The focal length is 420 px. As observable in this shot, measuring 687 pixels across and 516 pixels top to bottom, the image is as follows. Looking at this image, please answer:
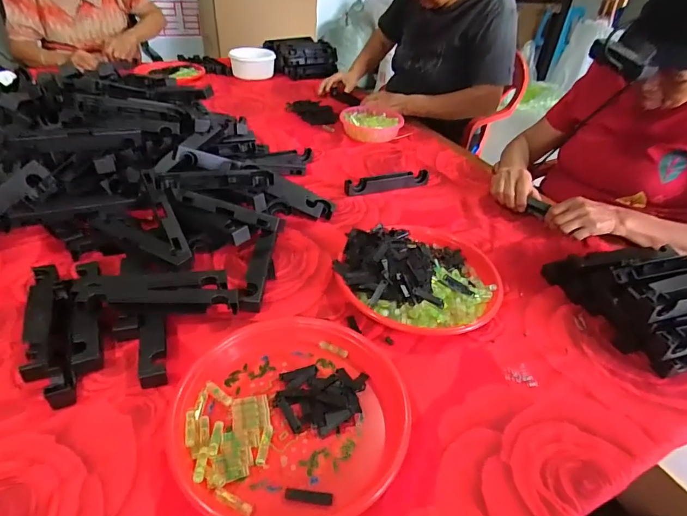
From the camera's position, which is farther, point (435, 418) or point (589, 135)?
point (589, 135)

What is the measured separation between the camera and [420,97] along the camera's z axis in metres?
1.245

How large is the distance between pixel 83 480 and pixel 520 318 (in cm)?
58.0

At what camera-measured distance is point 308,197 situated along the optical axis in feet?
2.624

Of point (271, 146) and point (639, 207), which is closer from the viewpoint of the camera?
point (639, 207)

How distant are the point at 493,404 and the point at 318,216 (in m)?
0.445

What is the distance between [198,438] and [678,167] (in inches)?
36.31

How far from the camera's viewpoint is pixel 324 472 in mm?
430

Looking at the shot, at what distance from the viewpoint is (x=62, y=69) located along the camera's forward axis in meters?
0.861

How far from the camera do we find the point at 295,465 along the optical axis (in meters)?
0.436

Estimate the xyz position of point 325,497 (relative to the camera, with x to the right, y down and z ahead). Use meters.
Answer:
(-0.018, 0.234, 0.412)

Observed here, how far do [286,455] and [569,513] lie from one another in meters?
0.292

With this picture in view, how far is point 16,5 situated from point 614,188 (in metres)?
2.139

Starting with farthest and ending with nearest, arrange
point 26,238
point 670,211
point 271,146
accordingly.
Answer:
point 271,146 > point 670,211 > point 26,238

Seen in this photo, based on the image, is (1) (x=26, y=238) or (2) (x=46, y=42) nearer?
(1) (x=26, y=238)

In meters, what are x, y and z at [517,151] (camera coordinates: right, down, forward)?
(0.419, -0.255, 1.010)

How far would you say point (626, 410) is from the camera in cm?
50.8

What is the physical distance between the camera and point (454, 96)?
120.1 cm

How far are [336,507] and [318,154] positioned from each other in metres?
0.811

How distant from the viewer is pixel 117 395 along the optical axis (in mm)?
493

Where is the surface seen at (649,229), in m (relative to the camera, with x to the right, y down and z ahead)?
(0.618, -0.057, 0.849)

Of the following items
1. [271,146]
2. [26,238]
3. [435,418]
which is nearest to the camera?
[435,418]

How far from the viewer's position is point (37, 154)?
2.342ft
